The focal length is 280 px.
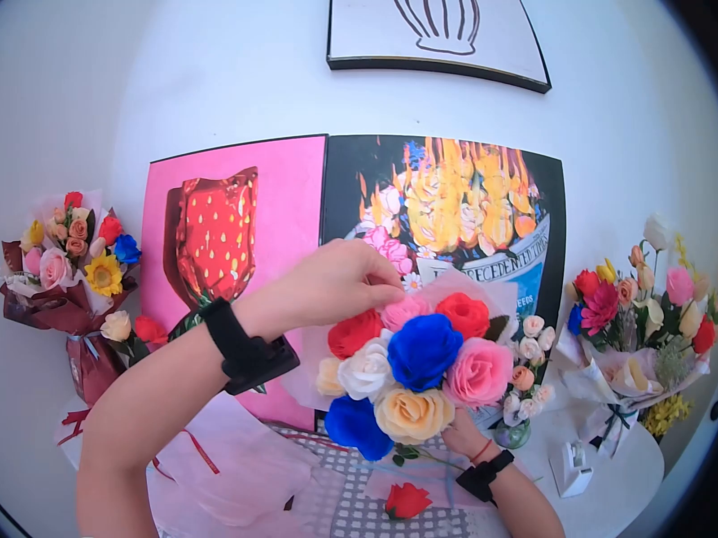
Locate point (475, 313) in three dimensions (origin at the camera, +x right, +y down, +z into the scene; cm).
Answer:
(9.6, 3.6, 21.2)

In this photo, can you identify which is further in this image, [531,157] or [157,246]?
[157,246]

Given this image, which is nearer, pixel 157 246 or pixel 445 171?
pixel 445 171

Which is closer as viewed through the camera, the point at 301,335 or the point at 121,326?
the point at 301,335

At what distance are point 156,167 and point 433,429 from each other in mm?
692

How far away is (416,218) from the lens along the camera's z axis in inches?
17.49

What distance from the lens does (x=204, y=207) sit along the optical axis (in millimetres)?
468

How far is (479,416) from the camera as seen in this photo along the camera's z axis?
1.521 feet

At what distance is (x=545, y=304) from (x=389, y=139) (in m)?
0.417

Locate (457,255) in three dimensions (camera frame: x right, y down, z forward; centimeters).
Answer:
(16.6, -2.2, 44.4)

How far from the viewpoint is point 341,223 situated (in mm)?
460

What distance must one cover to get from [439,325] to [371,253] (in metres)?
0.076

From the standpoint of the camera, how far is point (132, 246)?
0.401 meters

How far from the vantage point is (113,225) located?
1.190ft

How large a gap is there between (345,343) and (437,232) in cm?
28.6

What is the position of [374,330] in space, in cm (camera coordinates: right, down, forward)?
(1.3, 5.2, 22.9)

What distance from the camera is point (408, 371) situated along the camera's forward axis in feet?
0.612

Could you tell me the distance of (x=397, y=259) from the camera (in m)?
0.455

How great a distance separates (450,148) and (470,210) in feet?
0.367

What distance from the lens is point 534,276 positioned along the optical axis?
0.431 m

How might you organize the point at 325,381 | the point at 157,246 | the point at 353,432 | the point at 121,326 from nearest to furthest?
the point at 353,432 < the point at 325,381 < the point at 121,326 < the point at 157,246

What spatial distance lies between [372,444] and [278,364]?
0.343 feet

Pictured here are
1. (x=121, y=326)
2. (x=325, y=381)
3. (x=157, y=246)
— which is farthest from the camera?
(x=157, y=246)
